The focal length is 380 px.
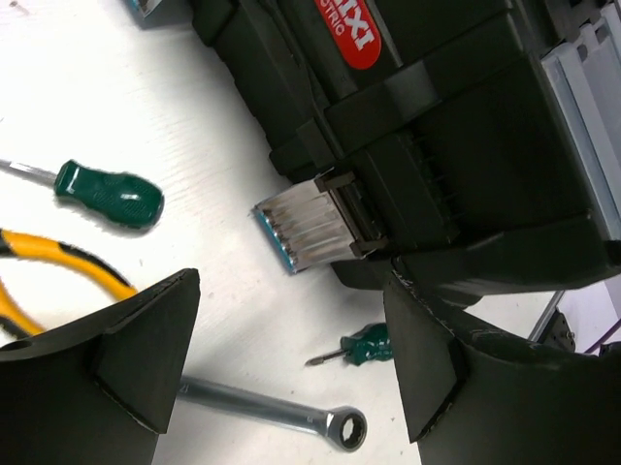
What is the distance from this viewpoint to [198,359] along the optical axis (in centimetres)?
27.1

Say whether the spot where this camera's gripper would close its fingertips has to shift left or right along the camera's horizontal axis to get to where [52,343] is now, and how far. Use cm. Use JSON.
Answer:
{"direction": "left", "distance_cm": 4.5}

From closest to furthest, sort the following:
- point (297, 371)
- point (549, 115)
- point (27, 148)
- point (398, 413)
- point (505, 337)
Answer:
point (505, 337) → point (549, 115) → point (27, 148) → point (297, 371) → point (398, 413)

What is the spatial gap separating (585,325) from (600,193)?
0.581 meters

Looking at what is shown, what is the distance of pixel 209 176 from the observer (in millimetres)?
292

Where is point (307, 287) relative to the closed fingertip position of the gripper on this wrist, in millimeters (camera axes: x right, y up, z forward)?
(9, -27, 181)

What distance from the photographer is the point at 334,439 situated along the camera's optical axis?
319mm

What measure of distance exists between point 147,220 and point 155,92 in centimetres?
10.3

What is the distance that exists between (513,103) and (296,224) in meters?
0.166

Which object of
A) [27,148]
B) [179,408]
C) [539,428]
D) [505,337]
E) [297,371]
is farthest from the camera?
[297,371]

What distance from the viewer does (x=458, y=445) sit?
0.080m

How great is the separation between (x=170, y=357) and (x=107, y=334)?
4.0 cm

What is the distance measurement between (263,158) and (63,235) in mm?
158

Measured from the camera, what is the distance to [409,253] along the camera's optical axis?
0.796 feet

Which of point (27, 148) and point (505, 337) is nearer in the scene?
point (505, 337)

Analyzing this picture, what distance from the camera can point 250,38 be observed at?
0.263m

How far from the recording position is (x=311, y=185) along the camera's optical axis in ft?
0.864

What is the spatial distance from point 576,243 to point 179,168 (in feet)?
0.815

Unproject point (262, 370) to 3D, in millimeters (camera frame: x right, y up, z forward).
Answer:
(-32, -105, 297)

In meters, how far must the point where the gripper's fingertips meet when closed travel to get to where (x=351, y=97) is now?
0.116

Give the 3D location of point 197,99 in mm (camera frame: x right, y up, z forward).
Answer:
(-82, 106, 294)

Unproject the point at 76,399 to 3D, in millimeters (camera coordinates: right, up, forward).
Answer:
(-43, -31, 71)

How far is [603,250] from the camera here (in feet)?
0.561

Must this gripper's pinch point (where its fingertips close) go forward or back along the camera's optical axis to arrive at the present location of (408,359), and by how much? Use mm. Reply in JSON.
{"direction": "back", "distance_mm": 37}

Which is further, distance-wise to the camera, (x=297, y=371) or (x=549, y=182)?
(x=297, y=371)

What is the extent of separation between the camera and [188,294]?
0.139 m

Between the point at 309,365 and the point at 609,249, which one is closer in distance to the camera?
the point at 609,249
